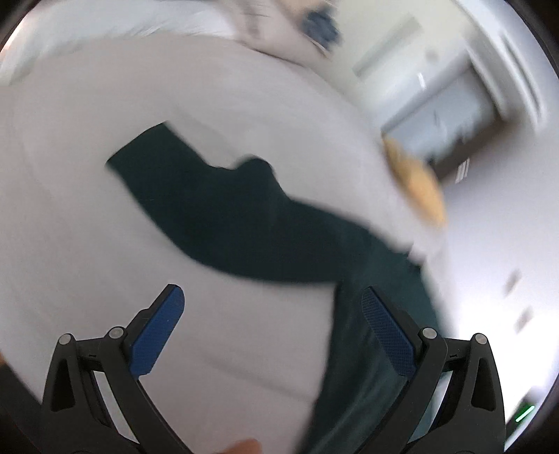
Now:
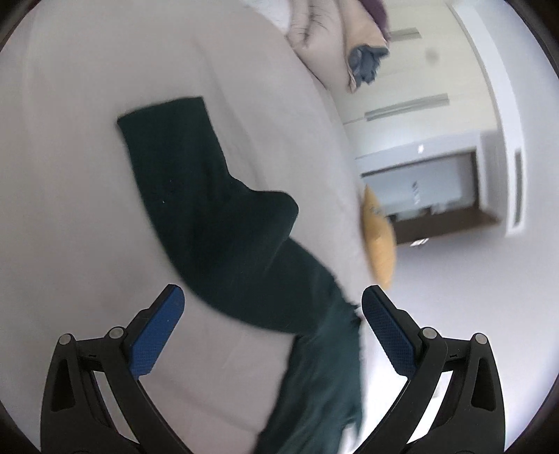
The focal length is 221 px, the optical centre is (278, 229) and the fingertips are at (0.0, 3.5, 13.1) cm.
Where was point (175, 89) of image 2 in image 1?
[145, 126]
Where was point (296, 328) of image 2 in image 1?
[333, 280]
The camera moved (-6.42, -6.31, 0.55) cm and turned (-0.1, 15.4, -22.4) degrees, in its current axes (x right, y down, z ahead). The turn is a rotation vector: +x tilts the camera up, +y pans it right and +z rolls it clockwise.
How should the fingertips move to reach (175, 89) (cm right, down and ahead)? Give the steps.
In image 1: (145, 126)
Lens distortion: too large to triangulate
Estimated depth ≈ 18.8 cm
Right of the camera ≈ -11.3 cm
Down from the camera ≈ -15.3 cm
Offset = (right, down, depth) − fingertips = (-11.3, -15.3, 18.8) − (0.0, 3.5, 13.1) = (-11.3, -18.8, 5.7) cm
Between the fingers? no
